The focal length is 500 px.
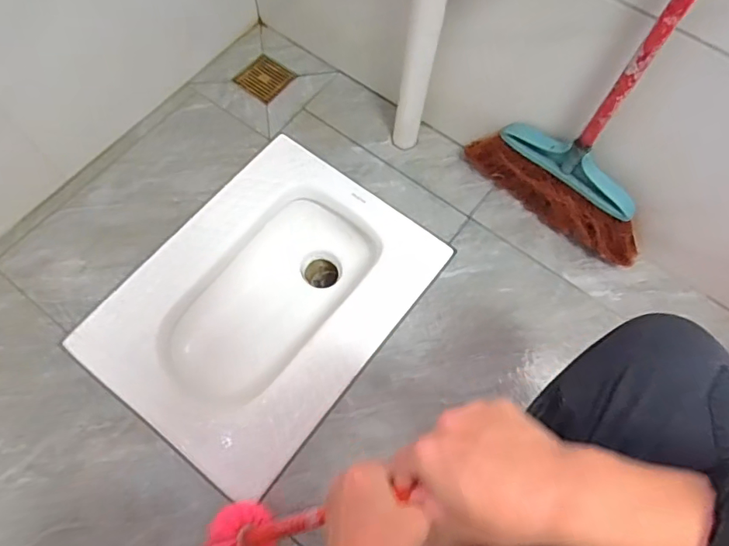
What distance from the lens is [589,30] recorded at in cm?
66.6

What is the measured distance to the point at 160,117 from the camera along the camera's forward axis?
1005 millimetres

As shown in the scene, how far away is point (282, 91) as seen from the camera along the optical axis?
1042mm

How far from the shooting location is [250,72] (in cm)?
106.0

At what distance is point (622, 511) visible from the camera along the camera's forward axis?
272 millimetres

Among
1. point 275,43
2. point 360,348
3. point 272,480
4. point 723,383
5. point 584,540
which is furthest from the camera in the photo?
point 275,43

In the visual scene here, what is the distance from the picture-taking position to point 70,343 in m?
0.827

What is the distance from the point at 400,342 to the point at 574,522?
572 mm

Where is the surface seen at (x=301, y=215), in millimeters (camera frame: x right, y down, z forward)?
(-128, -119, 1027)

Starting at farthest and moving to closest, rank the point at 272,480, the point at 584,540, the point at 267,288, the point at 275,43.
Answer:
the point at 275,43
the point at 267,288
the point at 272,480
the point at 584,540

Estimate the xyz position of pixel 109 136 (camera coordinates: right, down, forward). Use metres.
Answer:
(-0.489, -0.262, 0.960)

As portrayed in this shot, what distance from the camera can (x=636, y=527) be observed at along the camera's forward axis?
0.873 ft

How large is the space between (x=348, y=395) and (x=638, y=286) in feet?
1.802

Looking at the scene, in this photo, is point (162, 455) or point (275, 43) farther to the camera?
point (275, 43)

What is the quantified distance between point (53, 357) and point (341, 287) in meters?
0.519

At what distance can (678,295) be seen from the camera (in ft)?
2.885

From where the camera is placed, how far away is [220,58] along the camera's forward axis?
1.066m

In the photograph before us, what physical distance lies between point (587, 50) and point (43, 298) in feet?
3.063

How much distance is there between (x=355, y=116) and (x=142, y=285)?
51.6 cm

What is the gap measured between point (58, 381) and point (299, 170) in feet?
1.777

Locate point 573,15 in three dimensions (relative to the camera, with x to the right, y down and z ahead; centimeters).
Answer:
(27.9, -34.6, 67.1)

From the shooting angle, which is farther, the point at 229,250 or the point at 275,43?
the point at 275,43
